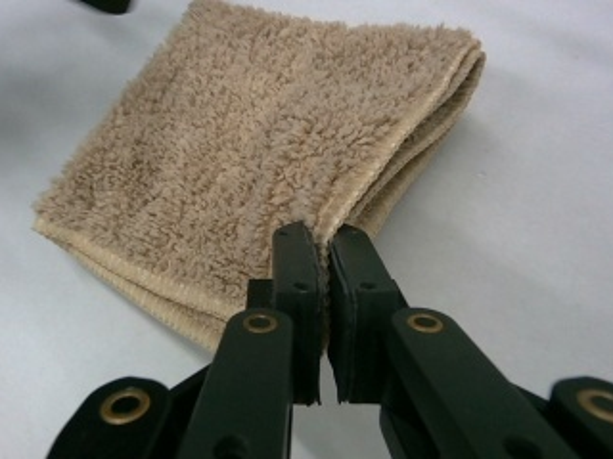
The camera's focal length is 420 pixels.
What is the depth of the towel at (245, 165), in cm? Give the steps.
Physical size ~ 13.1 cm
Edge pixels: (139, 304), (353, 26)
Size in pixels = sqrt((353 - 139)**2 + (304 - 26)**2) = 351 px
Distance = focal length * physical size / size in pixels = 420 * 13.1 / 351 = 15.7 cm
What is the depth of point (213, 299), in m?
0.123
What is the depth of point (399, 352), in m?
0.067
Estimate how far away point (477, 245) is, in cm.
13.6
